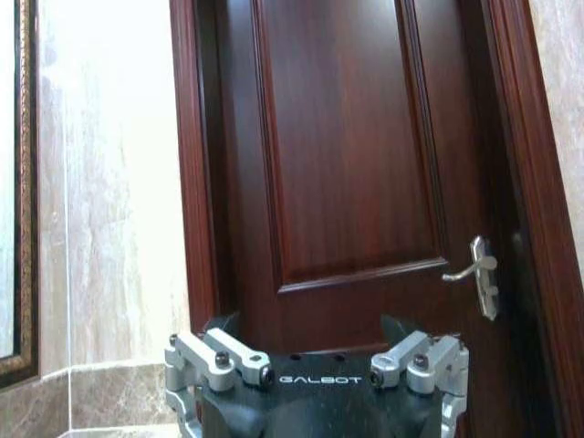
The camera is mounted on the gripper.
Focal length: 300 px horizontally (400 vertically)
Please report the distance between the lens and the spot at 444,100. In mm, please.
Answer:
I'd say 765 mm.
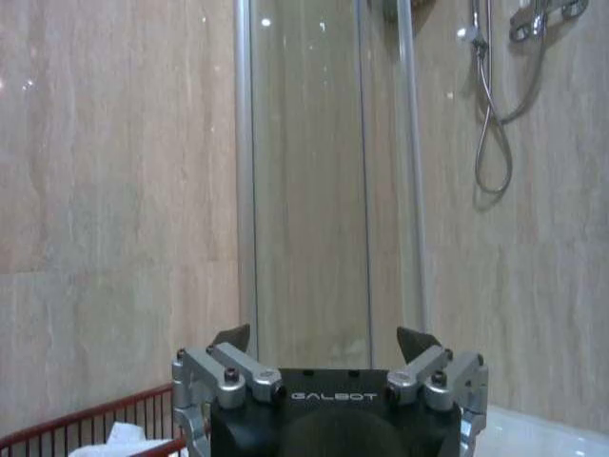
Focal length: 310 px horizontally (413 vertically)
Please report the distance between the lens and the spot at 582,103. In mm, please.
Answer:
I'd say 1023 mm.
